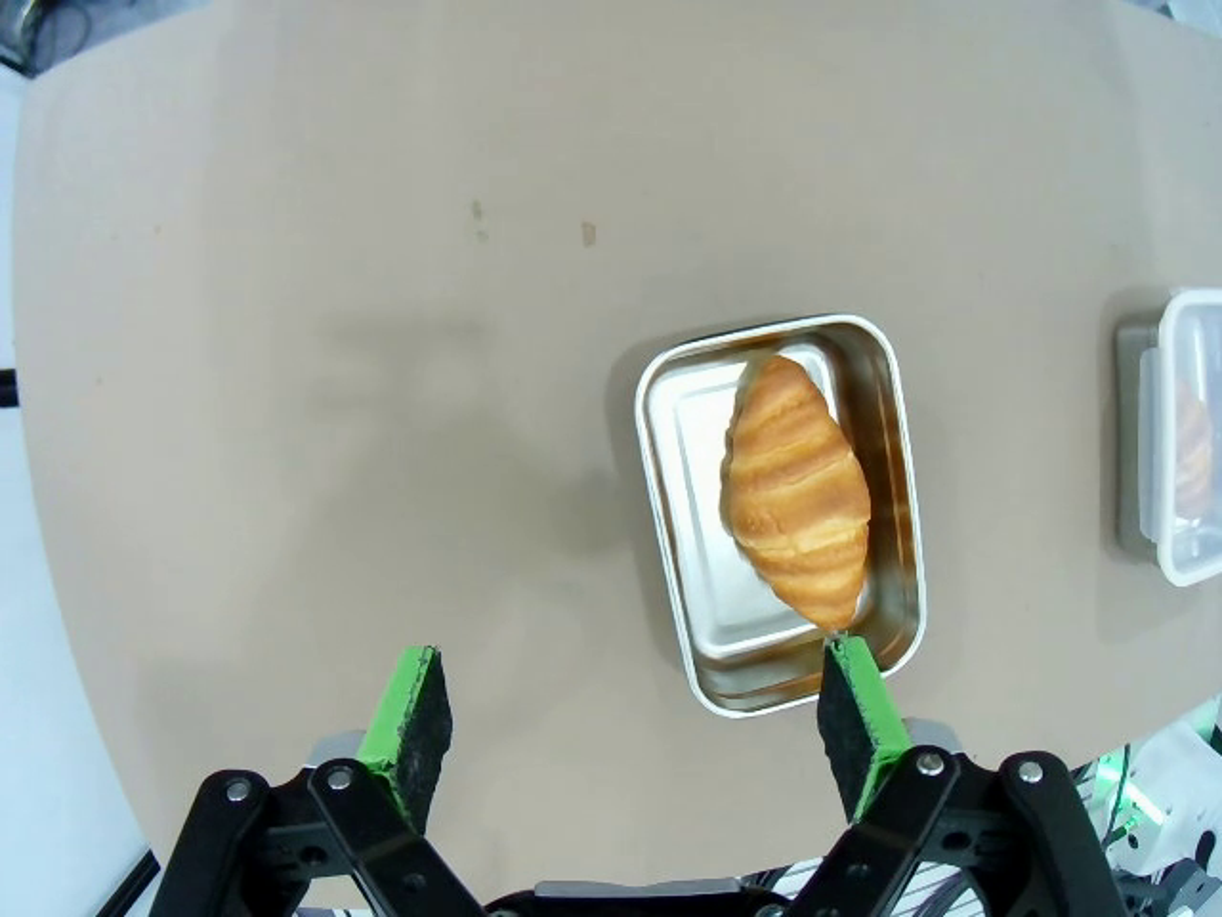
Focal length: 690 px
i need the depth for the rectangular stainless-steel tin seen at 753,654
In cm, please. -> It's about 37.7 centimeters away.
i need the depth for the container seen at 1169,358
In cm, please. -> It's about 31.0 centimeters away.
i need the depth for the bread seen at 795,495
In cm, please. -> It's about 32.0 centimeters away.
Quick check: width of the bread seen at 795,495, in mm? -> About 71 millimeters, judging by the image.
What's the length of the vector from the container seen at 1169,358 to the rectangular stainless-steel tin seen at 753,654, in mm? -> About 308 millimeters, straight-line.
